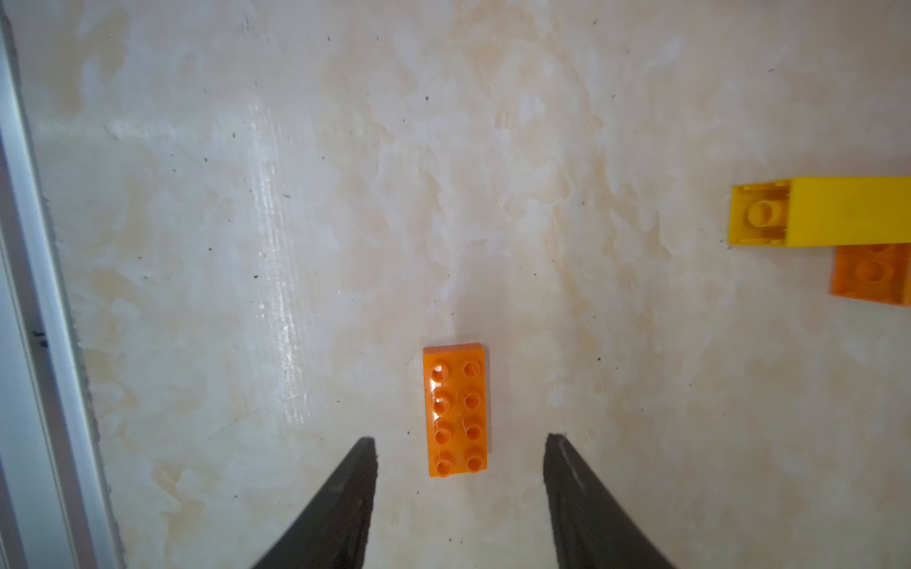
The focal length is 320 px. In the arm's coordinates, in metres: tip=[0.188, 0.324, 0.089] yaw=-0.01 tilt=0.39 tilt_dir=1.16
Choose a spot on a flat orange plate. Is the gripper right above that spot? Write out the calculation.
Flat orange plate: pixel (455, 409)
Where the gripper would land: (438, 368)
Offset right in the image ≈ 0.009 m
Offset up in the image ≈ -0.022 m
Image right, in the arm's axes = (cos(yaw), sin(yaw)) = (cos(-0.01), sin(-0.01)) = (1.000, -0.010)
Image up, in the arm's axes = (-sin(yaw), cos(yaw)) = (0.010, 1.000)
Move = offset right × image right + offset up × image up = 0.009 × (1.000, -0.010) + (-0.022) × (0.010, 1.000) = (0.009, -0.022) m
Goal = tip + move = (0.188, 0.324) + (0.009, -0.022) = (0.197, 0.302) m
Distance to move = √(0.009² + (-0.022)²) = 0.024 m
Lined up (within 0.02 m)? 0.024 ≥ 0.02, so no
